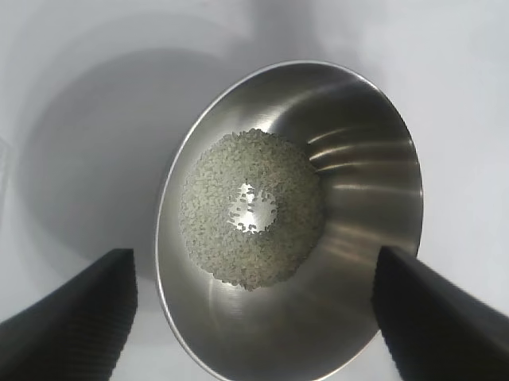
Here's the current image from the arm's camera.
[request] Planning a pinch grasp: is the rice narrower than the 0.3 metres finger gap?
A) No
B) Yes
[reply] B
[request] Tell me the distance from the viewpoint to the rice.
A) 0.23 metres
B) 0.15 metres
C) 0.35 metres
D) 0.10 metres
[reply] C
